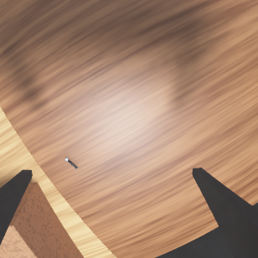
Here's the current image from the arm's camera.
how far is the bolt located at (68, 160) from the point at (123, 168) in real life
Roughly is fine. 6 centimeters
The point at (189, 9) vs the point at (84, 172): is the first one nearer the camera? Yes
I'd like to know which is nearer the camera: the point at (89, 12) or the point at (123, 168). The point at (89, 12)
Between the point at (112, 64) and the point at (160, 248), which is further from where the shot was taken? The point at (160, 248)
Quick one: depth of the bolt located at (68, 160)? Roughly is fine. 23 centimeters
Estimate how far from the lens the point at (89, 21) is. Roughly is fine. 19 centimeters
